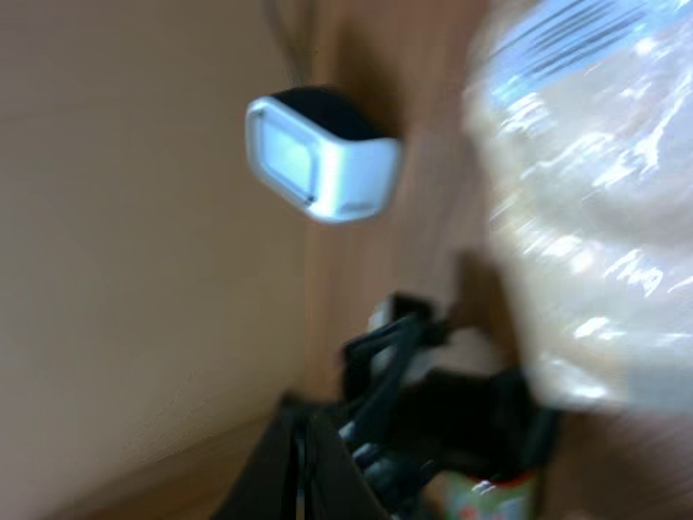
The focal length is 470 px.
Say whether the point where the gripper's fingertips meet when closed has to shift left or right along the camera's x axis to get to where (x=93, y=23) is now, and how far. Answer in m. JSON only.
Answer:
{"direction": "left", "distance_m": 0.193}

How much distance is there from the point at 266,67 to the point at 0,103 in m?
0.238

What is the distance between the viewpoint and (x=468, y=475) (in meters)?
0.318

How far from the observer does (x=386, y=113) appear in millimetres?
400

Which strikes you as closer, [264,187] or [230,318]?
[264,187]

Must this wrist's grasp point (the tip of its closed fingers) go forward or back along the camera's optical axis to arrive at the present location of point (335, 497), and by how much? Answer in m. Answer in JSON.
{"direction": "back", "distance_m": 0.034}

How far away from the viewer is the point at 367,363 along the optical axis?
309mm

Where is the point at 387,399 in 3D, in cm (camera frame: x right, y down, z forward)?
(2.3, 8.0, 27.4)

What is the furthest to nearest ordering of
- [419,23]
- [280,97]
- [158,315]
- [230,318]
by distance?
[230,318] → [158,315] → [280,97] → [419,23]

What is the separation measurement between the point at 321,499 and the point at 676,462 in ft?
0.947

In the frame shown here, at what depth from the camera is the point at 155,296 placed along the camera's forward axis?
0.614 m

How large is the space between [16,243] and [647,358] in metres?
0.542

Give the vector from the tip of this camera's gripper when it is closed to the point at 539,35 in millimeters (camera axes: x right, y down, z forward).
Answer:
(95, -135, 123)

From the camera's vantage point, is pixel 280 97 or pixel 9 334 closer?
pixel 280 97

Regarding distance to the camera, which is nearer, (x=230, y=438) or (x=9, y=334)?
(x=9, y=334)

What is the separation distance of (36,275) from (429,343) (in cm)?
43.3

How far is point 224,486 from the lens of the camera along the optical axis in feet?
3.191

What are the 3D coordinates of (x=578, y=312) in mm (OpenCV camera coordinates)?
(137, 31, 293)

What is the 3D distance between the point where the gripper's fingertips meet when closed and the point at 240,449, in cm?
102.8

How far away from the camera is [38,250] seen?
0.474 meters

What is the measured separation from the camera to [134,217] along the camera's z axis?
0.507m

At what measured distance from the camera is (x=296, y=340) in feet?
2.916

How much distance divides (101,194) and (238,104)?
17.1 cm

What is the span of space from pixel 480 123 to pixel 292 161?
0.576ft

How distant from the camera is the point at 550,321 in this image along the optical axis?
31.4cm

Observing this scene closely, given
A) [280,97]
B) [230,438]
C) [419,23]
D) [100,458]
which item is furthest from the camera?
[230,438]

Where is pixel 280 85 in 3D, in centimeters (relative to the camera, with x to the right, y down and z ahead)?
(-7.0, -18.2, 48.5)
